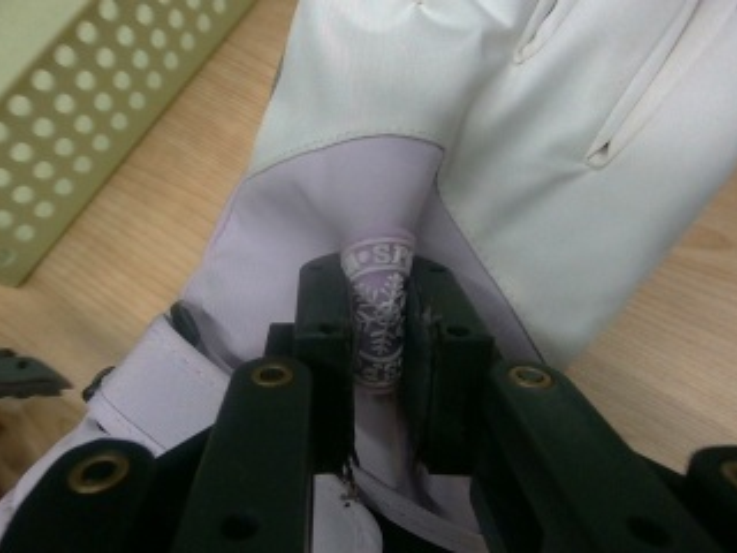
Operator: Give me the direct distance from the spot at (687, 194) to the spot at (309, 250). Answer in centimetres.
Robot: Looks like 8 centimetres.
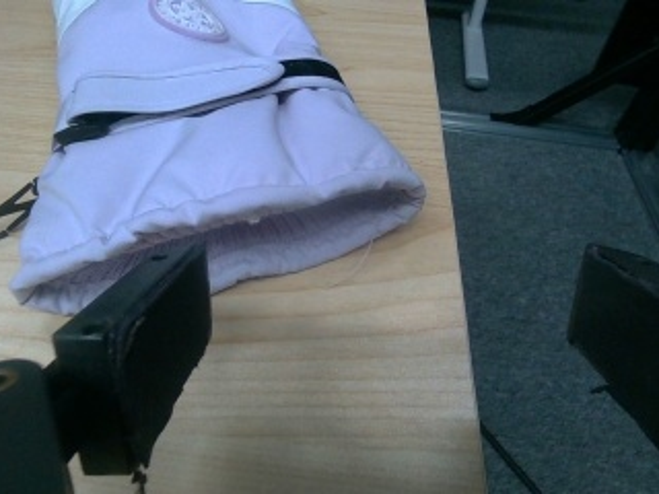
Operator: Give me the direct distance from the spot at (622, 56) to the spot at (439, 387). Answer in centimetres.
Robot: Looks like 141 centimetres.
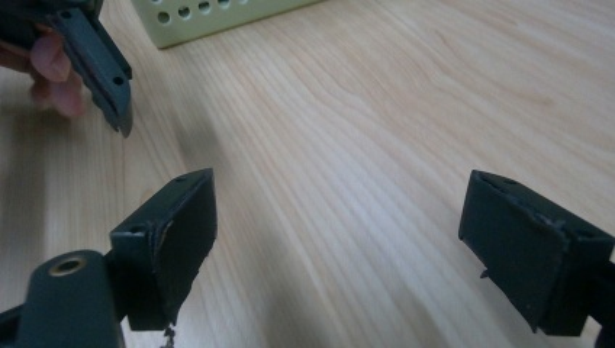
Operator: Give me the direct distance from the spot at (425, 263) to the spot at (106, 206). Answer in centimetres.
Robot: Looks like 15 centimetres.
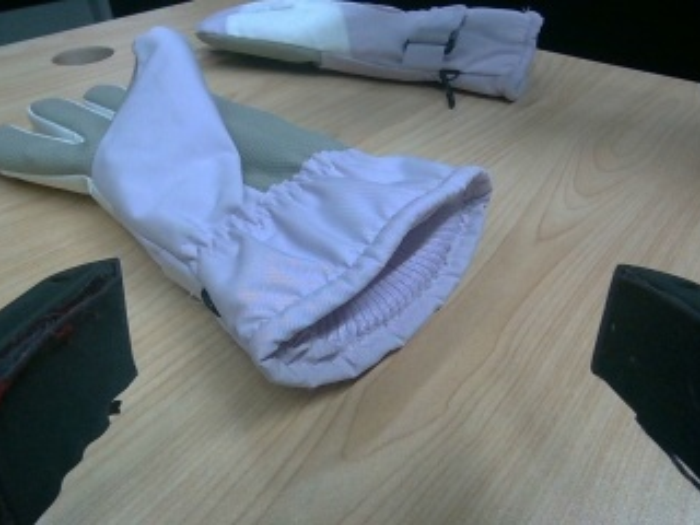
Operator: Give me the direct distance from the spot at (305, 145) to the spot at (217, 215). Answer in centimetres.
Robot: Looks like 6 centimetres.
